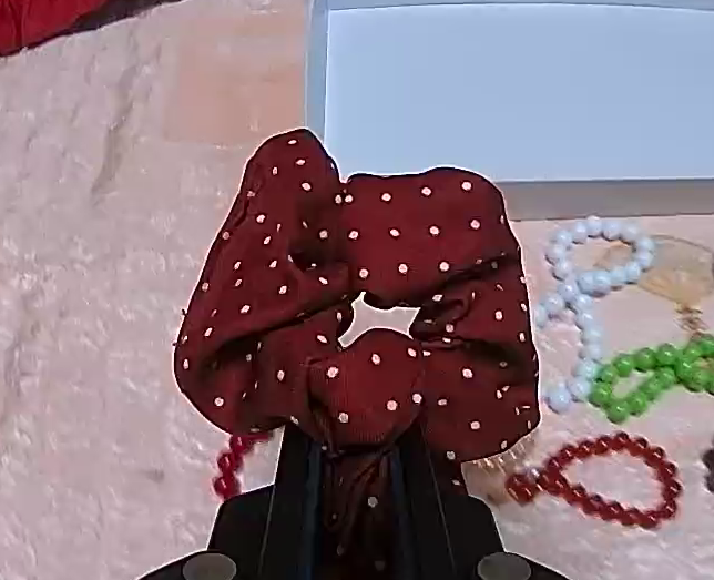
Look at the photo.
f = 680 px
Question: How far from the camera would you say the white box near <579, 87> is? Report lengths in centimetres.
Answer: Approximately 38.0 cm

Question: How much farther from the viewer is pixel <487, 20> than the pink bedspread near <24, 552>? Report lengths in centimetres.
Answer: Approximately 19.2 cm

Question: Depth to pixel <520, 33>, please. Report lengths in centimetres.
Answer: Approximately 41.5 cm

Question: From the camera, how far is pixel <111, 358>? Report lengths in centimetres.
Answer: Approximately 28.9 cm

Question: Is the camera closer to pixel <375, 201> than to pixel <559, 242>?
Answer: Yes

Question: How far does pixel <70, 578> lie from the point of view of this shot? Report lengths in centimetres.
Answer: Approximately 22.9 cm

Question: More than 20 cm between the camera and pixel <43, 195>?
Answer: Yes

